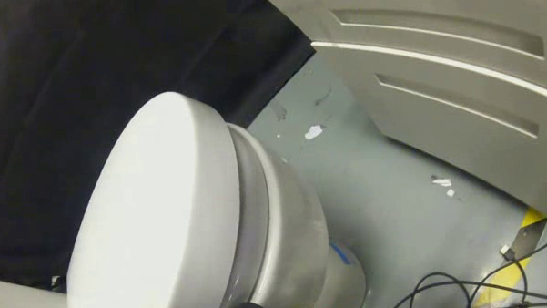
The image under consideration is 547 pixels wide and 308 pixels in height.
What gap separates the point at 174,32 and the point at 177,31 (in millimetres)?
12

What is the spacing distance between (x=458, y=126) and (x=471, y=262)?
0.965 feet

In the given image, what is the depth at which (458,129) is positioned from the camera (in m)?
0.369

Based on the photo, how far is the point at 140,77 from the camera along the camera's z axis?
84.9cm

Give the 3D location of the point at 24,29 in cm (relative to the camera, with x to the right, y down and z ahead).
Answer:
(-65.1, -45.6, 53.7)

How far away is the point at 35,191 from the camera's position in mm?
789

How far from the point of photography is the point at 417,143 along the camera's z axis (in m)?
0.541

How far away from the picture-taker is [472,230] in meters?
0.460

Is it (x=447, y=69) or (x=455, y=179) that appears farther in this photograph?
(x=455, y=179)

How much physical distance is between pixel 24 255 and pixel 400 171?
4.533 feet

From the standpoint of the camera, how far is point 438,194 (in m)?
0.541

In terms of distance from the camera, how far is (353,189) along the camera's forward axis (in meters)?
0.668

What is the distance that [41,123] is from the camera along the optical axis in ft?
2.334

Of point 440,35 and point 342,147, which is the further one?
point 342,147

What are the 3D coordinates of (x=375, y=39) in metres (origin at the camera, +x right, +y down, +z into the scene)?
(0.125, -0.162, 0.323)

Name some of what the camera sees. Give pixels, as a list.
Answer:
- lid (154, 222)
- cables (509, 304)

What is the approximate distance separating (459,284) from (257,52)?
100.0cm

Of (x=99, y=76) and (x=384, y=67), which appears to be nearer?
(x=384, y=67)
